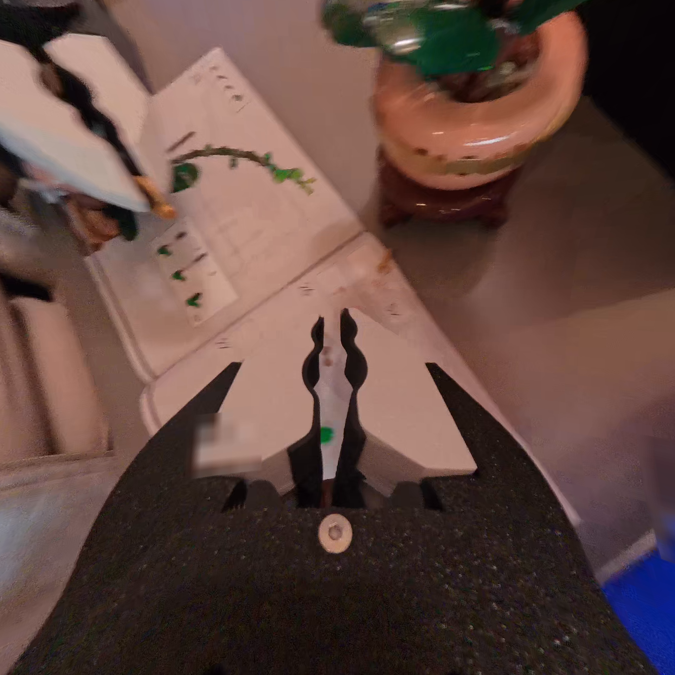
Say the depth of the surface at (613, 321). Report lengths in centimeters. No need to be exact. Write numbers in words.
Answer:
Fifteen centimetres
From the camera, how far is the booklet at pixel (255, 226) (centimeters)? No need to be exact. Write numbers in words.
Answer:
Twenty centimetres
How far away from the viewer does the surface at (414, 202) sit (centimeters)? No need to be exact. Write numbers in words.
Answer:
Sixteen centimetres
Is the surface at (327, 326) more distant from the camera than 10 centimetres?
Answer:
Yep
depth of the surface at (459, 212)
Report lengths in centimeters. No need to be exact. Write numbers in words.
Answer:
Fifteen centimetres
